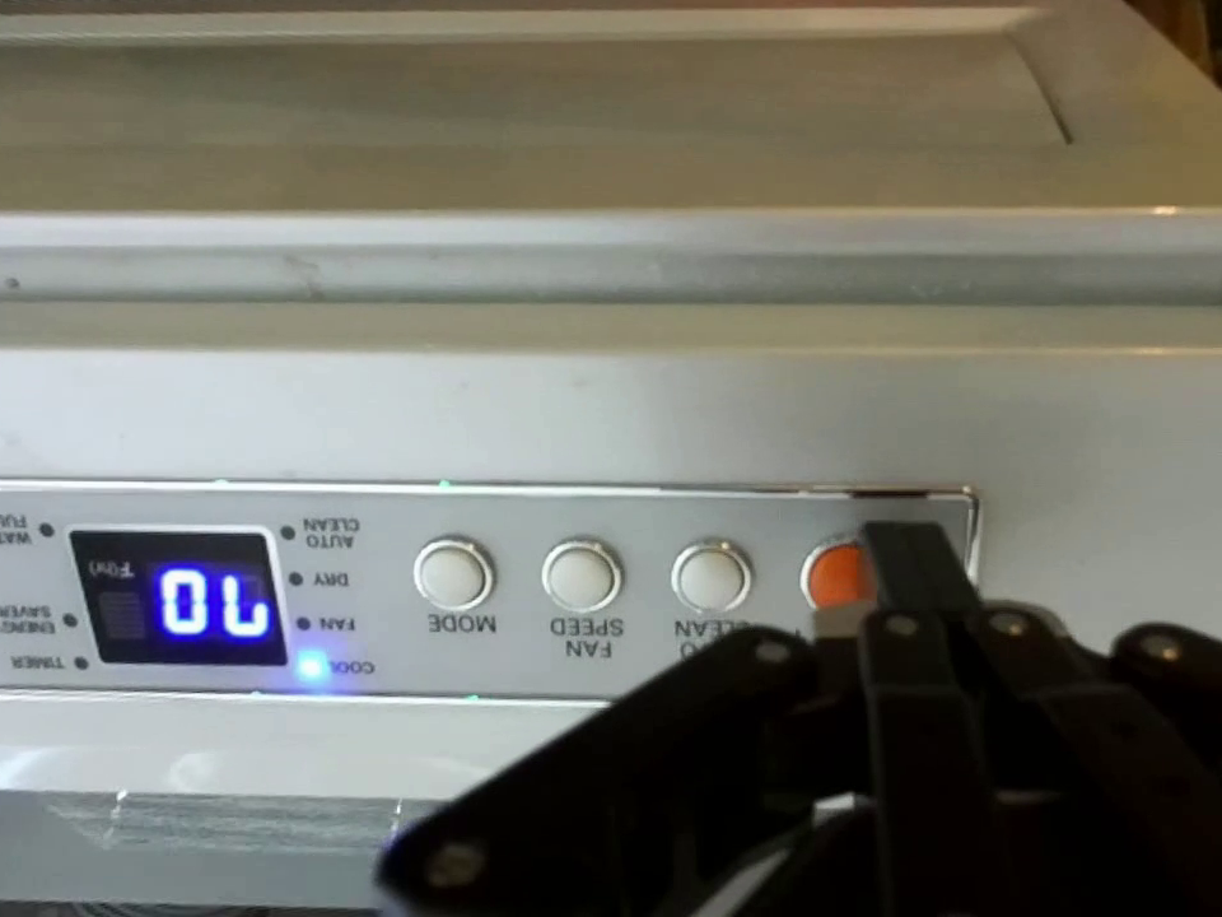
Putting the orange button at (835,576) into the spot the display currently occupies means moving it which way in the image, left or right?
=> left
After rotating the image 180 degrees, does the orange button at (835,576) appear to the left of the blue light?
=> yes
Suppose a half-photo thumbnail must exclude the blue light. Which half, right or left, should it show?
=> right
